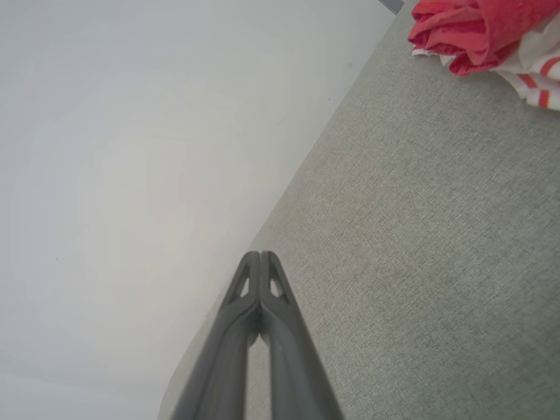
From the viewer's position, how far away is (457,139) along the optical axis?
185mm

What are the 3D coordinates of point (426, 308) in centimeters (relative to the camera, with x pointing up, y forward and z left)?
(-5.4, 16.3, -8.0)

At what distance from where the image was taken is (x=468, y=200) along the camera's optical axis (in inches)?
6.50

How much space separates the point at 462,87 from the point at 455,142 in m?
0.043

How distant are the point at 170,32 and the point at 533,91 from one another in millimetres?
456

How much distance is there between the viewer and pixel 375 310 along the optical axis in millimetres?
189

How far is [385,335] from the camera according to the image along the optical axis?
177 millimetres

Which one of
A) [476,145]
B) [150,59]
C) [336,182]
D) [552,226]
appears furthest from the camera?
[150,59]

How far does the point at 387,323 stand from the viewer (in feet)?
0.587

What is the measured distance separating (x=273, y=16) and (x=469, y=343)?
0.499m

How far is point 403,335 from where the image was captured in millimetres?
168

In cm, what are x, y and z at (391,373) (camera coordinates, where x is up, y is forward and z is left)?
(-9.3, 16.6, -6.3)

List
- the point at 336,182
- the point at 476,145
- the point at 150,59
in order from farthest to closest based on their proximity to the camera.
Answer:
the point at 150,59 → the point at 336,182 → the point at 476,145

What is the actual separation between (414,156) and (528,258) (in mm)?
99

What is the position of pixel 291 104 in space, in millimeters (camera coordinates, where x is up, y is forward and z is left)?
(189, 519, -21)

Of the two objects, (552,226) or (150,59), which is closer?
(552,226)

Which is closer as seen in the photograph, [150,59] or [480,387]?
[480,387]

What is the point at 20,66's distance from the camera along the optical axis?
37.8 centimetres

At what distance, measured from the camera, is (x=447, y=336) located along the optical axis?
0.490 ft

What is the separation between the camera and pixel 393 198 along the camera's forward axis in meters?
0.211

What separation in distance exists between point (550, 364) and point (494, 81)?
15.3cm

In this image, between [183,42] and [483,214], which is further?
[183,42]

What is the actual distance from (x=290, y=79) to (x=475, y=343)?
0.470 metres
